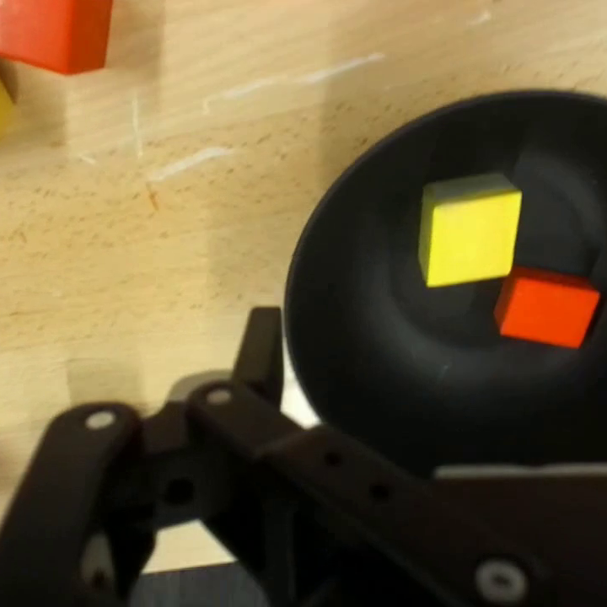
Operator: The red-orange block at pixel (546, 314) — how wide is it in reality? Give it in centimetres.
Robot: Approximately 4.2 cm.
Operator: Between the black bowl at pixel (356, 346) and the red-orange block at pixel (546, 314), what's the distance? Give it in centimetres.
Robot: That's roughly 8.5 cm.
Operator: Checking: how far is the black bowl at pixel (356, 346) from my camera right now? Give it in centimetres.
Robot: I'd estimate 27.9 cm.
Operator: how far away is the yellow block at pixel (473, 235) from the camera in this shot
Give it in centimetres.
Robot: Looks like 23.5 cm.
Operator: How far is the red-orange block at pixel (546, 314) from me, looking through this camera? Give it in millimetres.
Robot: Estimated at 272 mm.
